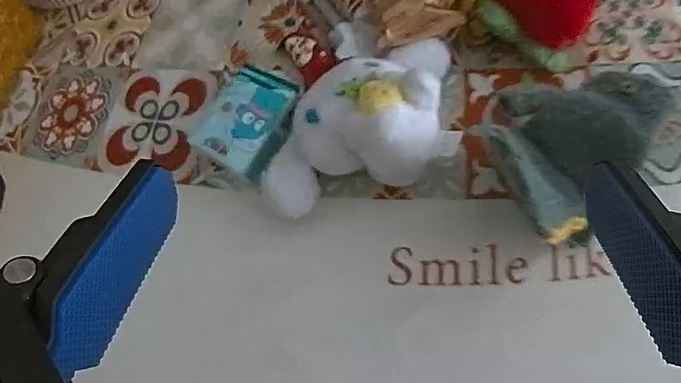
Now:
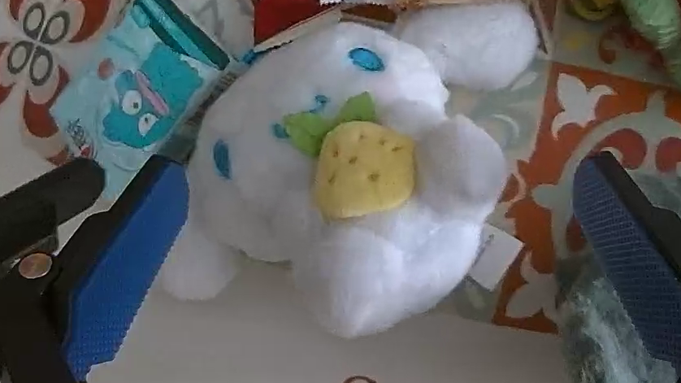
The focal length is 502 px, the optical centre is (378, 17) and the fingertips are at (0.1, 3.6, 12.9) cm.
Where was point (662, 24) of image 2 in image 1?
[503, 23]
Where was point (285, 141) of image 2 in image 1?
[342, 96]
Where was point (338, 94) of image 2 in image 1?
[361, 75]
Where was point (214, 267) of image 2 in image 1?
[307, 190]
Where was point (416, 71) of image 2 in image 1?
[393, 65]
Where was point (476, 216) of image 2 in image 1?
[432, 105]
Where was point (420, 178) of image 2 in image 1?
[404, 92]
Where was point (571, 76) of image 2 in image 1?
[475, 73]
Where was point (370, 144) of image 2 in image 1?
[379, 83]
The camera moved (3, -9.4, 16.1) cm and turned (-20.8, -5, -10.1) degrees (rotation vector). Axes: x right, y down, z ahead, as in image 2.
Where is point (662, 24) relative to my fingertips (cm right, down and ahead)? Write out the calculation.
Match in image 1: (503, 23)
Lens distortion: large, but it mostly cancels out here
With the camera's turn undone = (503, 23) rotated by (20.8, 5, 10.1) degrees = (573, -140)
Disparity in y = -140 - 24 = -164 px
Pixels from centre = -140 - 17 = -157 px
Depth = (focal length * move down - pixels from centre * move ahead) / disparity = (502 * (-9.4) - (-157) * 16.1) / (-164) = (-4718.8 - (-2527.7)) / (-164) = -2191.1 / (-164) = 13.4 cm
Right of the camera: about 8.5 cm
Down from the camera: about 0.2 cm
From the fingertips = (right, down, depth) - fingertips = (8.5, 0.2, 13.4) - (0.1, 3.6, 12.9) = (8.4, -3.4, 0.5) cm
Between the fingers? no
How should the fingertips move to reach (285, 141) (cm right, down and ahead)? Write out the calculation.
Match in image 1: (342, 96)
Lens distortion: small
With the camera's turn undone = (342, 96) rotated by (20.8, 5, 10.1) degrees = (389, -91)
Disparity in y = -91 - 141 = -232 px
Pixels from centre = -91 - 17 = -108 px
Depth = (focal length * move down - pixels from centre * move ahead) / disparity = (502 * (-9.4) - (-108) * 16.1) / (-232) = (-4718.8 - (-1738.8)) / (-232) = -2980 / (-232) = 12.8 cm
Right of the camera: about -2.5 cm
Down from the camera: about 3.3 cm
From the fingertips = (right, down, depth) - fingertips = (-2.5, 3.3, 12.8) - (0.1, 3.6, 12.9) = (-2.6, -0.3, -0.1) cm
Between the fingers? maybe
